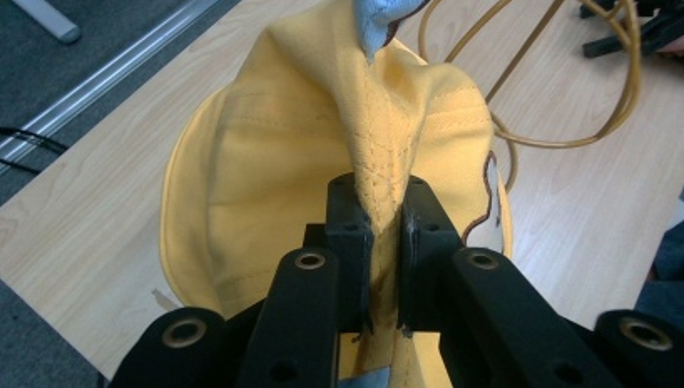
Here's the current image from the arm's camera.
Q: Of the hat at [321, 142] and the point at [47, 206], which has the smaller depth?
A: the hat at [321, 142]
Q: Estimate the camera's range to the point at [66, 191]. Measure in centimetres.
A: approx. 39.1 centimetres
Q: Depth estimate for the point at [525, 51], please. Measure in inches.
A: approx. 19.6 inches
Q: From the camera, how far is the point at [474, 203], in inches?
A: approx. 5.5 inches
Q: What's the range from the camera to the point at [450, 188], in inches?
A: approx. 5.4 inches
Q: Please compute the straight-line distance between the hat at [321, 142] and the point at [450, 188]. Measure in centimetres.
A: approx. 5.4 centimetres
